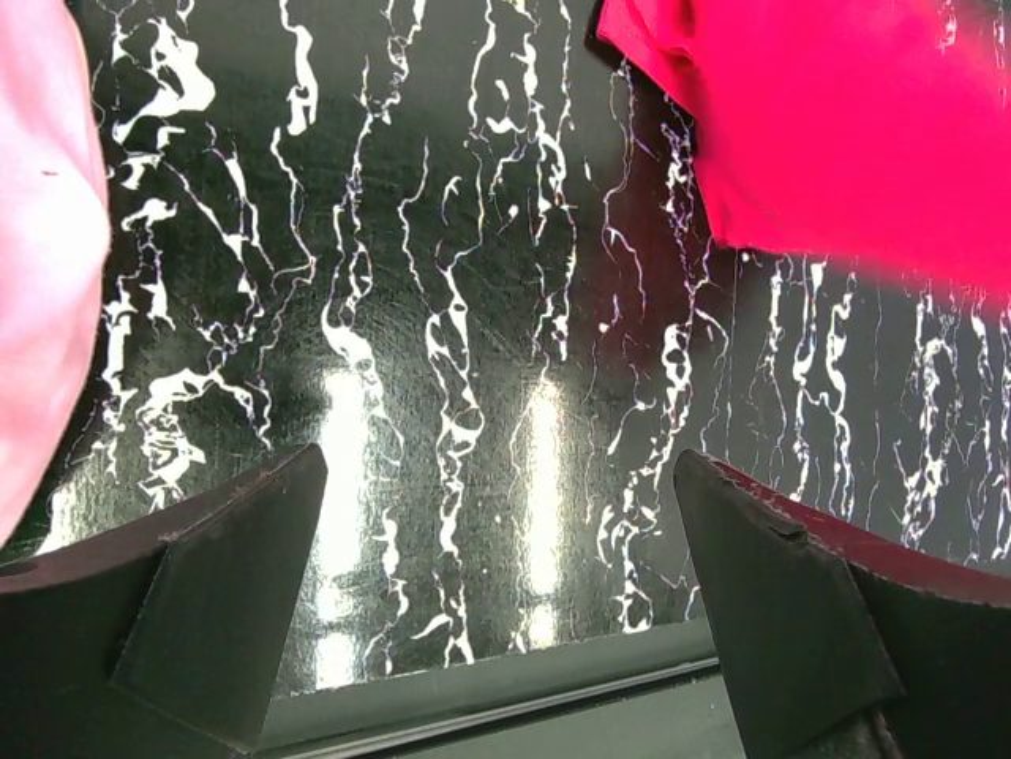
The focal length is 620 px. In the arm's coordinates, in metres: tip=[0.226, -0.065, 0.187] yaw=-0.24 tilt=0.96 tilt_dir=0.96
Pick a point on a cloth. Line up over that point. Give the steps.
Cloth: pixel (54, 228)
Spot straight below the gripper: (334, 423)
Offset right in the picture ≈ -0.099 m
Offset up in the picture ≈ 0.060 m
Picture right, in the arm's axes = (cos(yaw), sin(yaw)) = (cos(-0.24), sin(-0.24)) = (0.971, -0.238)
Picture up, in the arm's axes = (-sin(yaw), cos(yaw)) = (0.238, 0.971)
Move = offset right * picture right + offset up * picture up = -0.099 * (0.971, -0.238) + 0.060 * (0.238, 0.971) = (-0.082, 0.082) m
Goal = tip + move = (0.226, -0.065) + (-0.082, 0.082) = (0.144, 0.017) m
Length of the move = sqrt((-0.082)^2 + 0.082^2) = 0.116 m
Lined up to begin with (within 0.02 m)? 0.116 >= 0.02, so no
